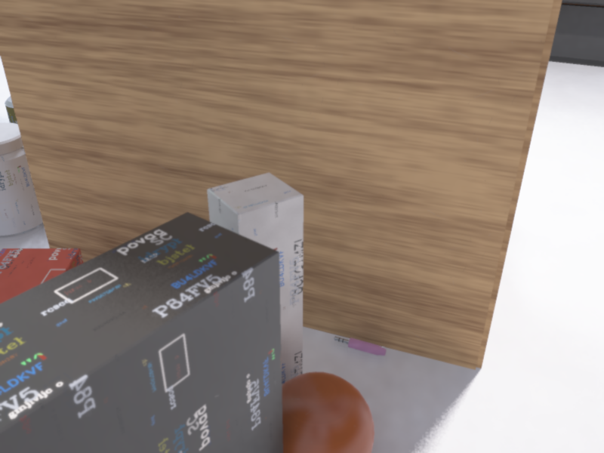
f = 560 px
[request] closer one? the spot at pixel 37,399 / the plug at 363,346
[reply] The spot at pixel 37,399.
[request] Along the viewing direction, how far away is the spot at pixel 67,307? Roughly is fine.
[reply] 22 cm.
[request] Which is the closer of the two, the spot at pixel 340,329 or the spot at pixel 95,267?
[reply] The spot at pixel 95,267.
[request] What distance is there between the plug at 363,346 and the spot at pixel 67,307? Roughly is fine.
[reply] 31 cm.
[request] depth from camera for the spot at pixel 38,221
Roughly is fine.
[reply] 66 cm.
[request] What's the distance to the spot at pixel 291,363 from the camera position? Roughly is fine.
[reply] 40 cm.
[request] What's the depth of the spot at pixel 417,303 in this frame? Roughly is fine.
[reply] 46 cm.
